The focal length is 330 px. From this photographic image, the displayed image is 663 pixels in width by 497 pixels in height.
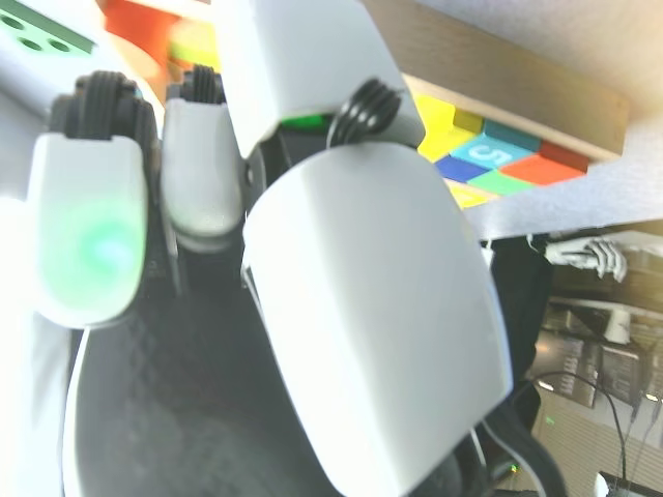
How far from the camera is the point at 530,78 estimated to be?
133 millimetres

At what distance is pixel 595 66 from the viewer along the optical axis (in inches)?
5.22

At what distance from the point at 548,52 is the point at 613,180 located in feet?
0.508

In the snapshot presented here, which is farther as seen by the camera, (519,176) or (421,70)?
(519,176)

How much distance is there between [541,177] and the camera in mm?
171

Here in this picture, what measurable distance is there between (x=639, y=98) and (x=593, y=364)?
176.1cm

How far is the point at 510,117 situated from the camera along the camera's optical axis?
0.448 feet

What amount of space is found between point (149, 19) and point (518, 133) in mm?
164

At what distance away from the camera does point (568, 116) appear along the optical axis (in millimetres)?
138

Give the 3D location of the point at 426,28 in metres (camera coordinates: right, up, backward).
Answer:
(0.036, 0.091, -0.123)

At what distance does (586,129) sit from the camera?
5.55 inches

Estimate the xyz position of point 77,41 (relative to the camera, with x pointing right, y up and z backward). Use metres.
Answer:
(-0.150, 0.131, -0.180)

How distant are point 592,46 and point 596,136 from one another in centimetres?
3.8

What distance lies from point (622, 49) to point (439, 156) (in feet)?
0.273

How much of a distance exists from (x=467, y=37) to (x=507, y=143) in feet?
0.156

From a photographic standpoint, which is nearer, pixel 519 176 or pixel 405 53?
pixel 405 53

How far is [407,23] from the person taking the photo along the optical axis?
4.77 inches

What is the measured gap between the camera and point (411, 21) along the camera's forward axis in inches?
4.78

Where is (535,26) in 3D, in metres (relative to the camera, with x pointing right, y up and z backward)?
(0.078, 0.093, -0.121)

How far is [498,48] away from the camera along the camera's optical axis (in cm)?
12.9
